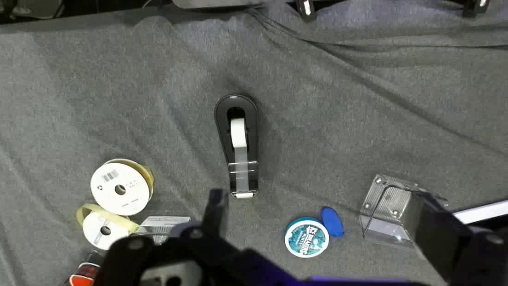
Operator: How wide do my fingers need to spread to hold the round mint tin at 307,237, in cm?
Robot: Something like 8 centimetres.
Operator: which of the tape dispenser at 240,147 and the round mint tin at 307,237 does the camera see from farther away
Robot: The round mint tin is the more distant one.
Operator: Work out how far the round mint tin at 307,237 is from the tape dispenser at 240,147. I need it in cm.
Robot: approx 21 centimetres
